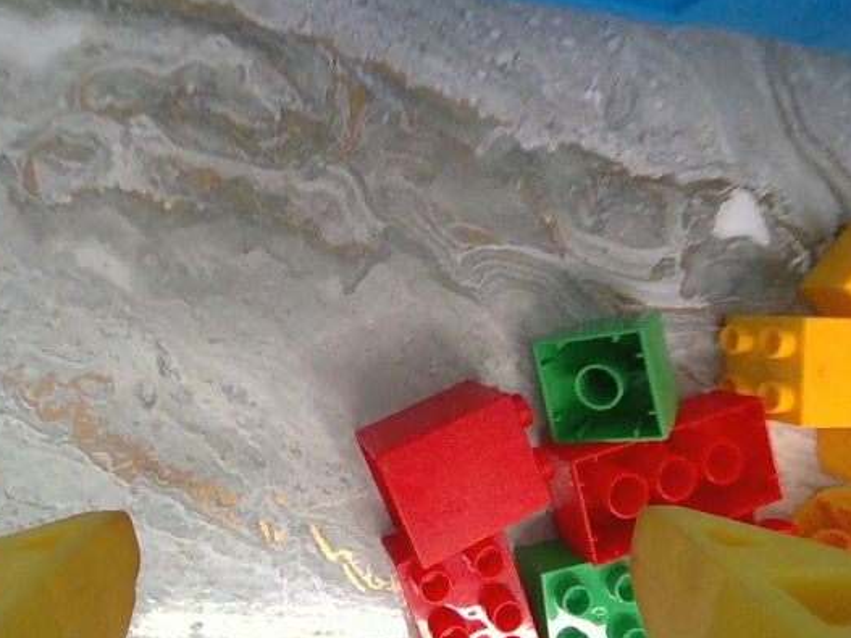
(1) A tight bounding box around the red studded plastic brick located at (467,603) must grow to also include the green lego located at (603,370). Which side edge has to be pushed outward, the left or right one?
Solution: Right.
(2) For a person standing opposite the camera and facing it, which side of the green lego located at (603,370) is the red studded plastic brick located at (467,603) on from their point of view, right or left?
Solution: Right.
